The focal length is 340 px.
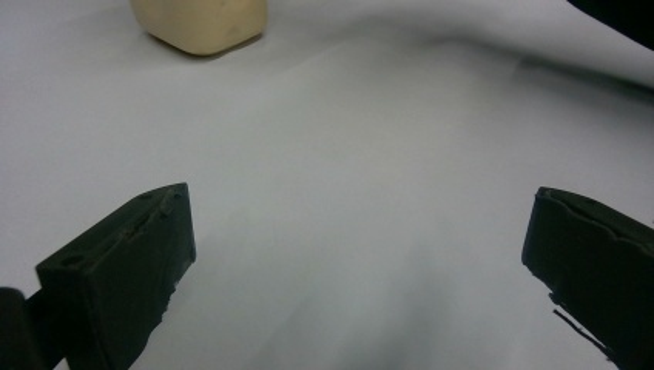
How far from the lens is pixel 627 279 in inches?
2.45

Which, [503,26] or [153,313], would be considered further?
[503,26]

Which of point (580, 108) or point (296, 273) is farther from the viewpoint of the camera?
point (580, 108)

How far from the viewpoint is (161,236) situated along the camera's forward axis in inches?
2.85

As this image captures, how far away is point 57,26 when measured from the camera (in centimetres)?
26.6

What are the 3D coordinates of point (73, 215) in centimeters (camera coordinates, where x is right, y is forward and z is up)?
(-11.8, 15.5, -1.4)

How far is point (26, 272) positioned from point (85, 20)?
237mm

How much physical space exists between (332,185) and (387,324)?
7.6 cm

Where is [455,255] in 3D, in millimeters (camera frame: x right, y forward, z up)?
(62, 161, -34)

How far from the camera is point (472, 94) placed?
0.260 metres

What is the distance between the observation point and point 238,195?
0.172m

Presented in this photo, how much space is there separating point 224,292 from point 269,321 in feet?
0.074

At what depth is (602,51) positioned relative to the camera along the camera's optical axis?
0.341 m

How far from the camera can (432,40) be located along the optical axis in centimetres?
31.7

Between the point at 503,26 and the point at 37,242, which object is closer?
the point at 37,242

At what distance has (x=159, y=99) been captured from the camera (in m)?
0.217

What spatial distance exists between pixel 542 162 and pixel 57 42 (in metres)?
0.356

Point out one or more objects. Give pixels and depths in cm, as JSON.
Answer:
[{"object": "cream cup", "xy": [199, 23], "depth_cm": 23.0}]
